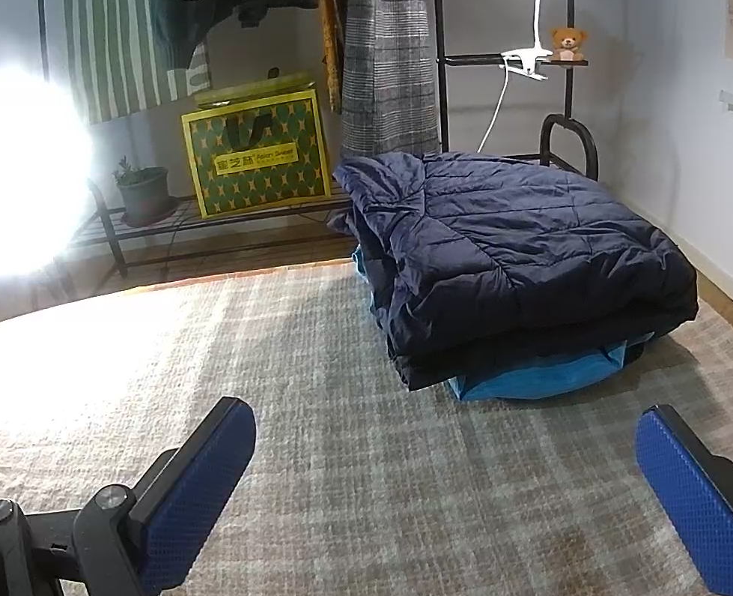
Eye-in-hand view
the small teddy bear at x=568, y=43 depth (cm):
91.7
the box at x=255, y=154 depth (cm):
100.8
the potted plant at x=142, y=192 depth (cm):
110.7
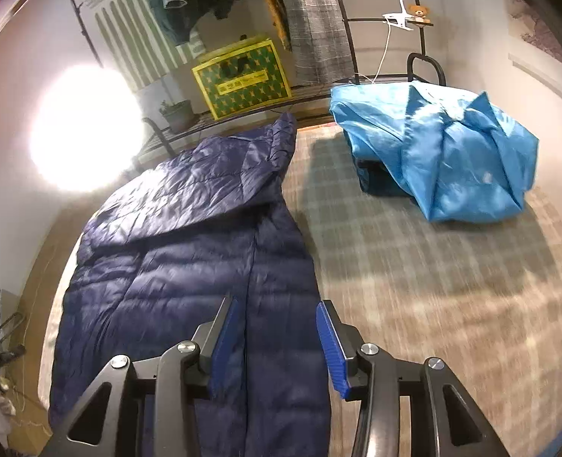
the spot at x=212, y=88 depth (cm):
77.0
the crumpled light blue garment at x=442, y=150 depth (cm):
21.1
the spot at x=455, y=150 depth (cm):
20.6
